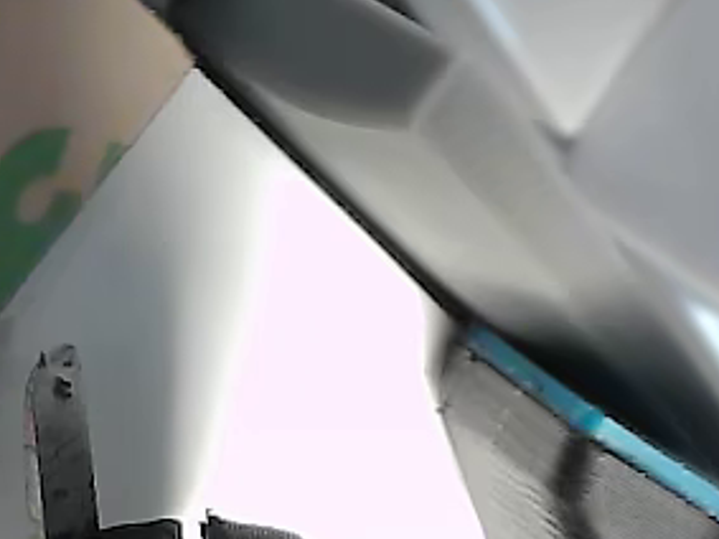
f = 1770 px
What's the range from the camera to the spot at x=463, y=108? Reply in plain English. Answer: The camera sees the spot at x=463, y=108 at a depth of 11.4 centimetres.
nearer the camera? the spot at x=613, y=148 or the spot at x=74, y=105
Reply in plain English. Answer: Of the spot at x=613, y=148 and the spot at x=74, y=105, the camera is closer to the spot at x=74, y=105.
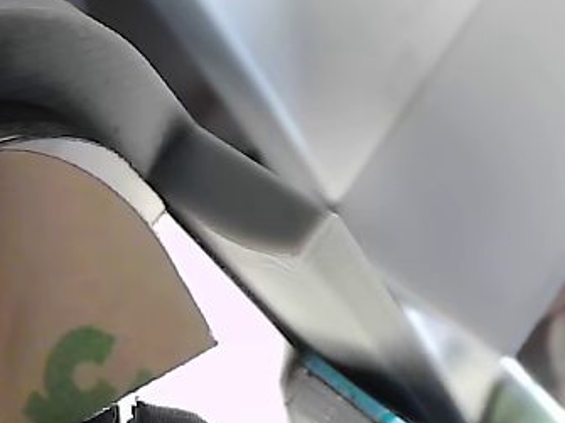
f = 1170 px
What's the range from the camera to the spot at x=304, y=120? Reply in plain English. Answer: The camera sees the spot at x=304, y=120 at a depth of 33.2 centimetres.
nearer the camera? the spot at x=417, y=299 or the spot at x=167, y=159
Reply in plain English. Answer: Of the spot at x=417, y=299 and the spot at x=167, y=159, the camera is closer to the spot at x=167, y=159.
